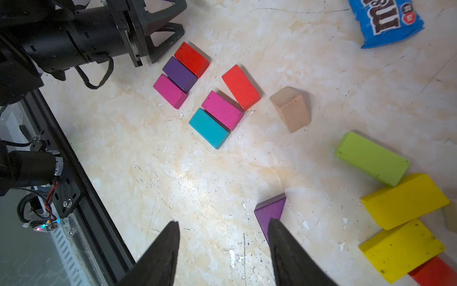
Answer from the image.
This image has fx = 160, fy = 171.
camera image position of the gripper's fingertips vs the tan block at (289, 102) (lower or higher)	lower
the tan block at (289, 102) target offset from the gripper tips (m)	0.080 to the right; 0.035 up; 0.132 forward
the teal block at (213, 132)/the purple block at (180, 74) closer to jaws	teal block
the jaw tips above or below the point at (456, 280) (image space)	above
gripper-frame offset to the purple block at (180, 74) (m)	0.074 to the left; 0.055 up; 0.220 forward
